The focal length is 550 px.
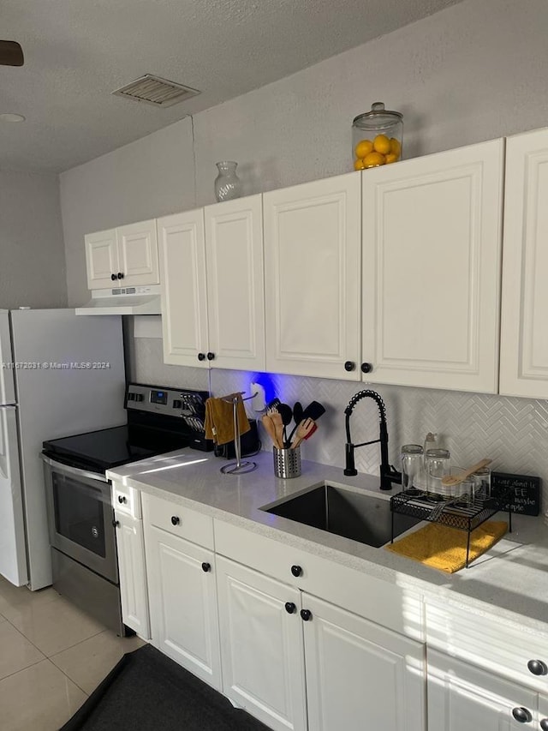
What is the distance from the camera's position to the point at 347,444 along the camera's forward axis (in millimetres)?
2314

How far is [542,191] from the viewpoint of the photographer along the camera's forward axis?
1.50 metres

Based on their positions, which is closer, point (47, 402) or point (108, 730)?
point (108, 730)

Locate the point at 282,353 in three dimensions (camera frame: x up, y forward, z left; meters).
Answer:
(0.05, 2.23, -0.04)

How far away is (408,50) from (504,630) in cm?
200

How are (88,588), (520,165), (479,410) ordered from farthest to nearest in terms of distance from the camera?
(88,588)
(479,410)
(520,165)

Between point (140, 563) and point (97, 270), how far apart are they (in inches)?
63.8

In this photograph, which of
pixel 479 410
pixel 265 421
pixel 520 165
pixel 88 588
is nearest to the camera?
pixel 520 165

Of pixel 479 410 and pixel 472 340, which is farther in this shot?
pixel 479 410

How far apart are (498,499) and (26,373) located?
8.70ft

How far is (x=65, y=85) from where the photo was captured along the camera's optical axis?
2504 millimetres

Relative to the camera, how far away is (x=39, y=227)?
13.1 feet

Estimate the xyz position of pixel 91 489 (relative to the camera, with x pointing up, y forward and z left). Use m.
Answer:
(-0.65, 2.91, 0.96)

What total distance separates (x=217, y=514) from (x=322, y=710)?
0.74m

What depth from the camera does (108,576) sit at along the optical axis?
287 cm

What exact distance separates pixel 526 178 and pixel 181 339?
167 cm

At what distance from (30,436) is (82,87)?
1.95 metres

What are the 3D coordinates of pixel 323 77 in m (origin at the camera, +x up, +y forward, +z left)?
(1.24, 2.39, -0.21)

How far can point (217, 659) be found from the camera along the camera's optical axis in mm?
2215

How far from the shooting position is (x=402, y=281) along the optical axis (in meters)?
1.83

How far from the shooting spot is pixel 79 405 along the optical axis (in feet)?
11.4

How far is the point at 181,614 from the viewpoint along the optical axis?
93.4 inches
